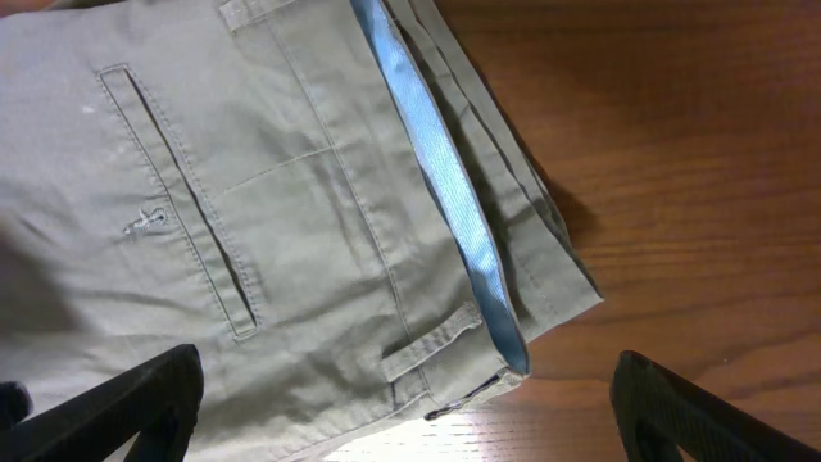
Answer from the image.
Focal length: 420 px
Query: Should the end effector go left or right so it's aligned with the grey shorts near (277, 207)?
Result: Looks like left.
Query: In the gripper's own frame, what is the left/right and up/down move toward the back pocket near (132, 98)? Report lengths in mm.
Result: Go 144 mm left and 44 mm up.
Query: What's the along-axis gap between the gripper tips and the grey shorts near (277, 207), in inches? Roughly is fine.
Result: Something like 5 in.
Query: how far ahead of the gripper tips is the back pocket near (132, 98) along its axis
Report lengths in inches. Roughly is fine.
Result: The back pocket near (132, 98): 6 in.
